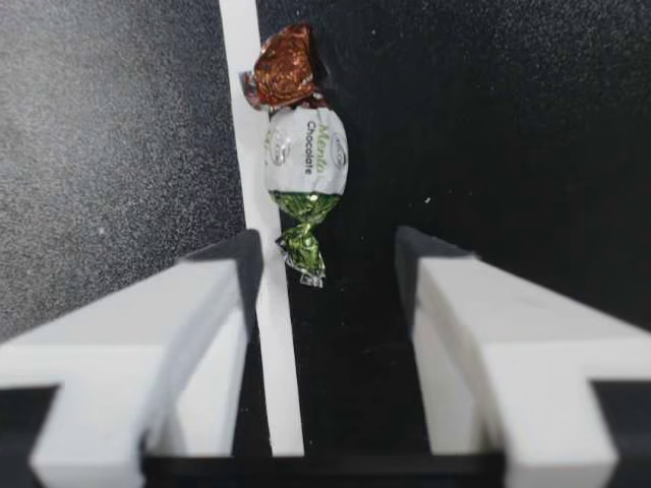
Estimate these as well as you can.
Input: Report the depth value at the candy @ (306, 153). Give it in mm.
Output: 144 millimeters.
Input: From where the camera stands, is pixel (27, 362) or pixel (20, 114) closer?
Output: Pixel (27, 362).
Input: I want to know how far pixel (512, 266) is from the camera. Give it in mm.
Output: 165 millimeters.
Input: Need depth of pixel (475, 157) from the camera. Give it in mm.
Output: 162 millimeters.
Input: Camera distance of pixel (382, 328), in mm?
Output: 168 millimeters.
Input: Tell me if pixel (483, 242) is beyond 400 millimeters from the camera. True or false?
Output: False.
